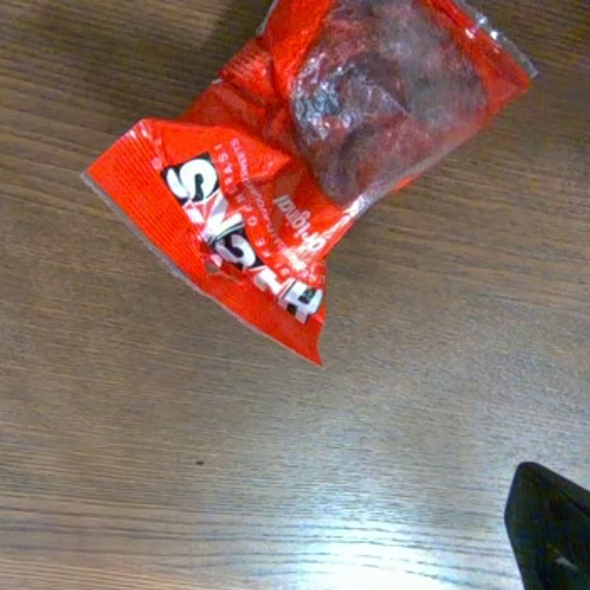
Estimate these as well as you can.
<question>Estimate how far the red snack packet sits to the left or right of the gripper tips. [cm]</question>
<answer>4.5 cm right</answer>
<question>remaining TCP advance to the red snack packet? [cm]</question>
<answer>~13.9 cm</answer>
<question>What vertical jog, in the tool frame, puts the fingertips in line with the red snack packet? [cm]</question>
<answer>5.8 cm up</answer>
